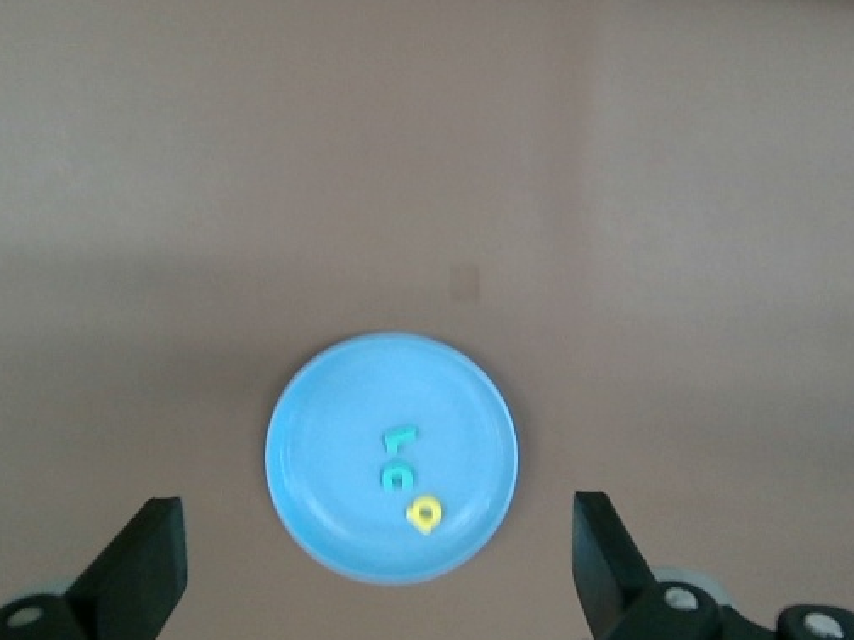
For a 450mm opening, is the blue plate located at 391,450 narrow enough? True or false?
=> True.
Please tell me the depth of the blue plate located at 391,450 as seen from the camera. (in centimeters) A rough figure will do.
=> Approximately 53cm.
